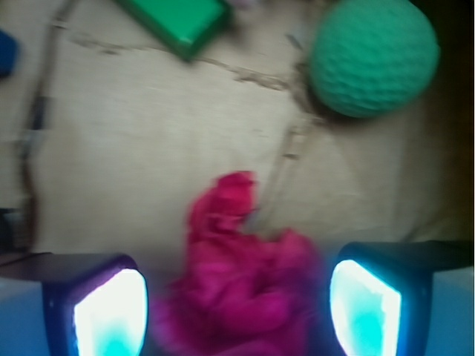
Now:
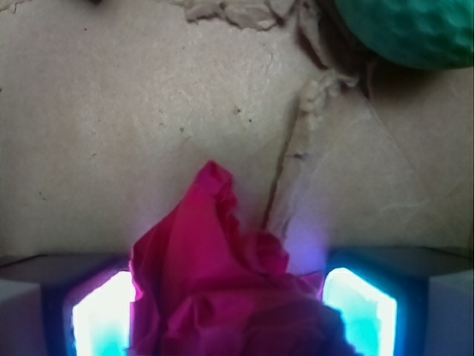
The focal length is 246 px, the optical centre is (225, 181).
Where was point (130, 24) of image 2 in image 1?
[205, 77]
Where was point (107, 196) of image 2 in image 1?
[180, 169]
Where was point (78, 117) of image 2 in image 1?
[170, 123]
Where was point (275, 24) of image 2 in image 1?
[282, 87]
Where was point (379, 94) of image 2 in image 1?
[337, 128]
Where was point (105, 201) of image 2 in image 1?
[178, 172]
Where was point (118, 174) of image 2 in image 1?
[188, 157]
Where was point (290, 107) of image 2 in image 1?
[286, 130]
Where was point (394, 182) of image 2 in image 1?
[344, 178]
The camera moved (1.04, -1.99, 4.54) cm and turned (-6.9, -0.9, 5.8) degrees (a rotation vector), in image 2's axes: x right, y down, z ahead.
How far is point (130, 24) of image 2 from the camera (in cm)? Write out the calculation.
In image 1: (205, 77)
Lens distortion: too large to triangulate
Depth by eye ≈ 5.6 cm
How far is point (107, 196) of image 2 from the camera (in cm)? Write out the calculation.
In image 1: (180, 169)
Lens distortion: small
With the camera's turn undone = (180, 169) rotated by (6.9, 0.9, -5.8) degrees = (181, 144)
Disparity in x = 181 - 107 = 74 px
Pixels from centre = 181 - 225 = -44 px
Depth = (focal length · move right - pixels from centre · move ahead) / disparity = (246 · 1.04 - (-44) · 4.54) / 74 = (255.84 - (-199.76)) / 74 = 455.6 / 74 = 6.2 cm
